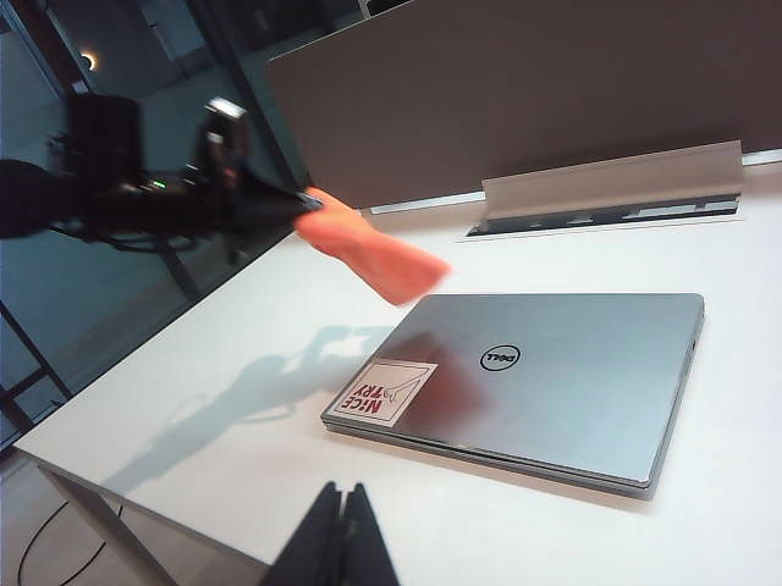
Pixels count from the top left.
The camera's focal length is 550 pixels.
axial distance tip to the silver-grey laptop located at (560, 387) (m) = 0.308
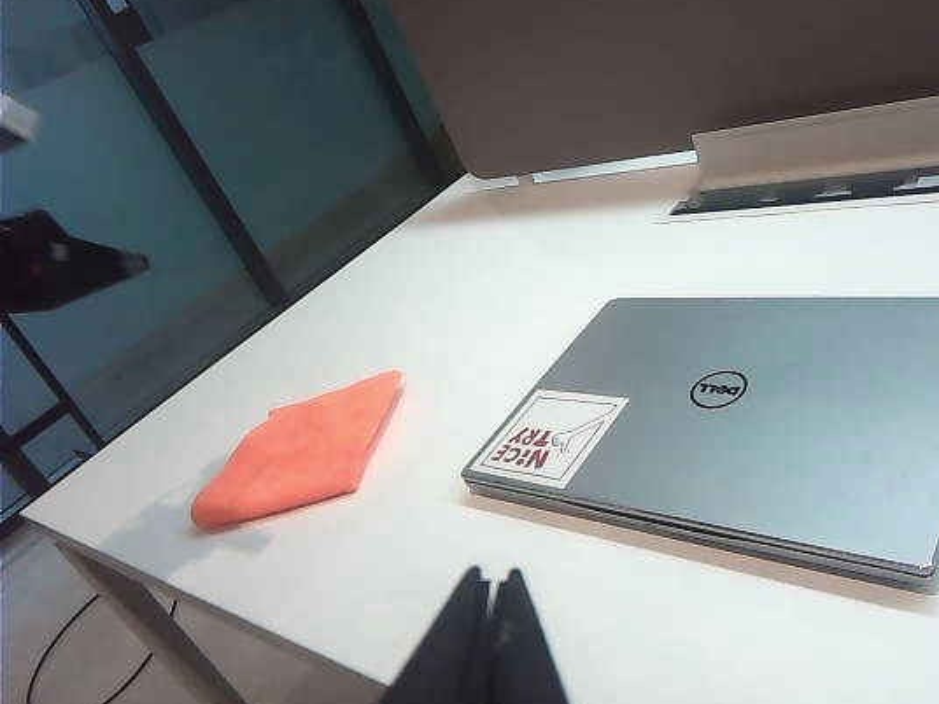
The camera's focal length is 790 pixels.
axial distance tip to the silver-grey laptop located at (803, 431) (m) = 0.308
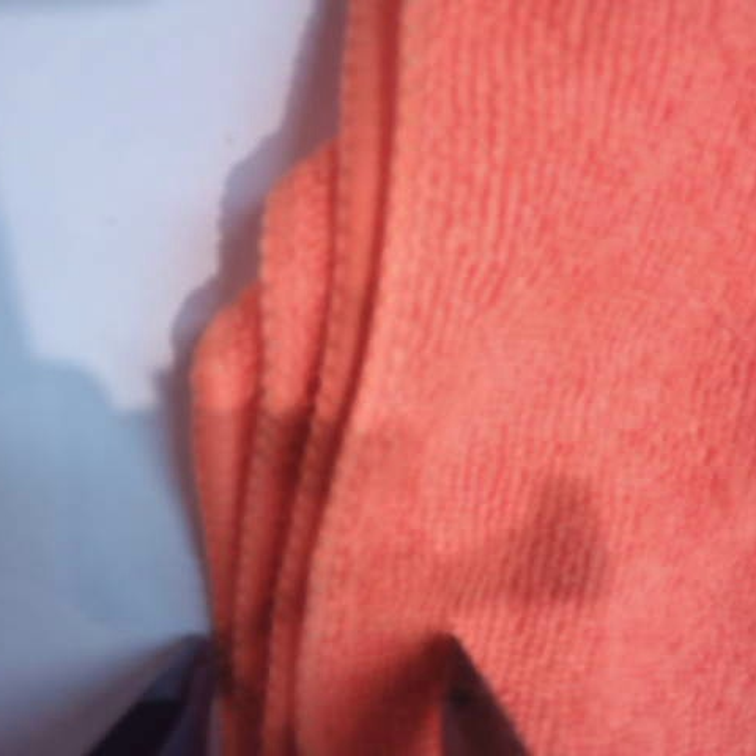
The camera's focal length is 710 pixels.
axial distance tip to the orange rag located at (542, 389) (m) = 0.020
